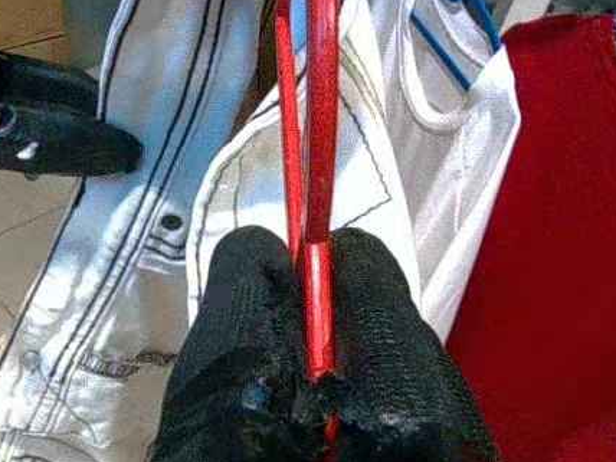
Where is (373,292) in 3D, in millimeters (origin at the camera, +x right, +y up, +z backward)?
(8, -8, -77)

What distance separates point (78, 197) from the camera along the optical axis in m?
0.232

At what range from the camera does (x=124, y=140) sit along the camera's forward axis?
0.216m

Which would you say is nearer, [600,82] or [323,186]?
[323,186]

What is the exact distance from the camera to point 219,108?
0.224 m

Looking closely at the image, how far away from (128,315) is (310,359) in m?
0.199

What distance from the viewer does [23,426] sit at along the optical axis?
0.257 m

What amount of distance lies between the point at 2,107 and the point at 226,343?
16.7 centimetres

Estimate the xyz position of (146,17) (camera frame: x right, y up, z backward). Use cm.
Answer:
(-5.5, 7.2, -19.1)

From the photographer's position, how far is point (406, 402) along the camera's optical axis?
6.2cm

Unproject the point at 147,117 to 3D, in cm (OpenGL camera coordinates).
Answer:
(-6.2, 4.4, -22.0)

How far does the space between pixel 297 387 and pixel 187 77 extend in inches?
6.83

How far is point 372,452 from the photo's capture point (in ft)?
0.203

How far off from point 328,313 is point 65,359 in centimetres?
21.5

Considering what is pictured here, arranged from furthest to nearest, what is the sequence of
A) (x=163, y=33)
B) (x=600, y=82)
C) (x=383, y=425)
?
(x=600, y=82), (x=163, y=33), (x=383, y=425)

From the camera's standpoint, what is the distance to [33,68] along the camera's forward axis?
22.4 centimetres

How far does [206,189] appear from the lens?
16.1cm

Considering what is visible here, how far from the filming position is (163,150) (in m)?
0.230

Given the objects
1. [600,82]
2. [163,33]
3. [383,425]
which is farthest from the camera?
[600,82]

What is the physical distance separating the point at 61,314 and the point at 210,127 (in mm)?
105

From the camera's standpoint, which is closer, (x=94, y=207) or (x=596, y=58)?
(x=94, y=207)

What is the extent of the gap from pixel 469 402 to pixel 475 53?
445 millimetres
